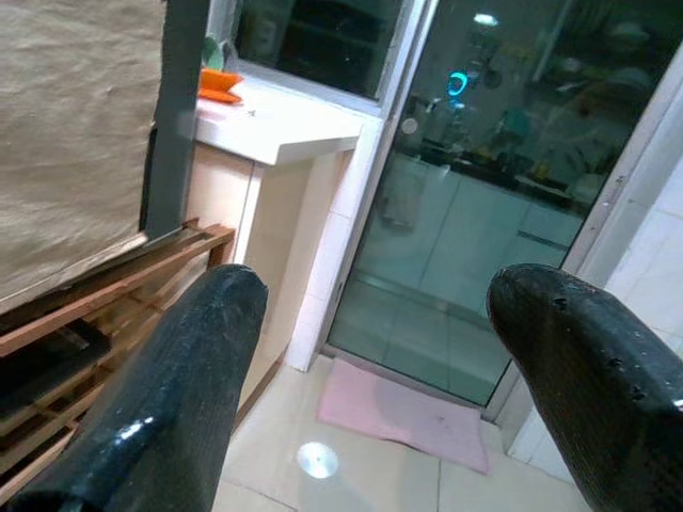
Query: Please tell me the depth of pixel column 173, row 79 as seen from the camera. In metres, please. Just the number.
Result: 0.455
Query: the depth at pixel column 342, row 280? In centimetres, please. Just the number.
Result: 130.3
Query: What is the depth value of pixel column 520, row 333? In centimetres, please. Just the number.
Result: 8.7
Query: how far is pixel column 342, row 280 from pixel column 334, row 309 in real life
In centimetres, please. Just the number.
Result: 13.4
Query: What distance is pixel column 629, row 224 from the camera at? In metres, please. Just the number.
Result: 1.039
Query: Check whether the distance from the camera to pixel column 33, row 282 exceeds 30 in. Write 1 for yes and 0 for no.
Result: 0
